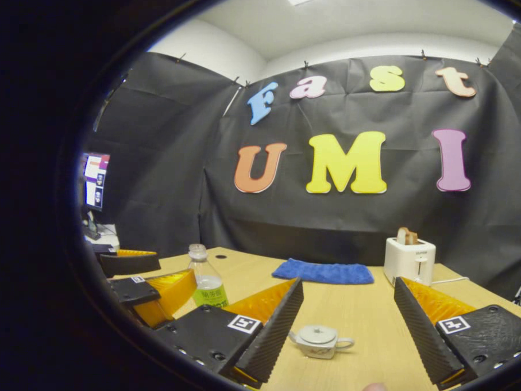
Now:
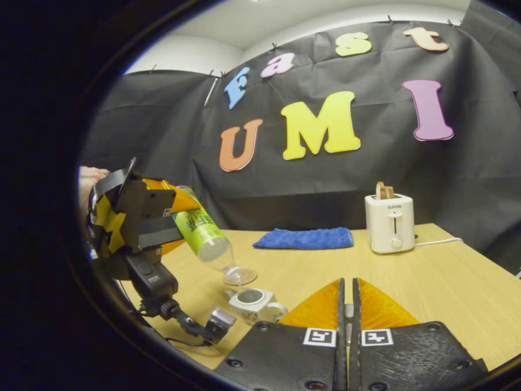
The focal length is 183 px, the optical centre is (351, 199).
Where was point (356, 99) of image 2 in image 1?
[386, 141]
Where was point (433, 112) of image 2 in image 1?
[456, 164]
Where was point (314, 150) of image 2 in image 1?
[340, 188]
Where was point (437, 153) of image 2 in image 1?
[454, 202]
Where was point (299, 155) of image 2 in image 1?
[324, 190]
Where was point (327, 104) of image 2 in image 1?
[358, 142]
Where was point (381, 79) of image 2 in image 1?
[411, 123]
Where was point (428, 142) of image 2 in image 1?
[448, 192]
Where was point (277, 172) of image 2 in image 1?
[297, 202]
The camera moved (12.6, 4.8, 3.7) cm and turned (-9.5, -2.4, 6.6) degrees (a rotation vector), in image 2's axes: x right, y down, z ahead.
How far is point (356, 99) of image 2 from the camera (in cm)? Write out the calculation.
Same point in image 1: (386, 141)
Lens distortion: too large to triangulate
Estimated depth ~ 67.8 cm
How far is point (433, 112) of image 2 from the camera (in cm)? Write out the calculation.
Same point in image 1: (456, 164)
Lens distortion: too large to triangulate
Estimated depth ~ 56.6 cm
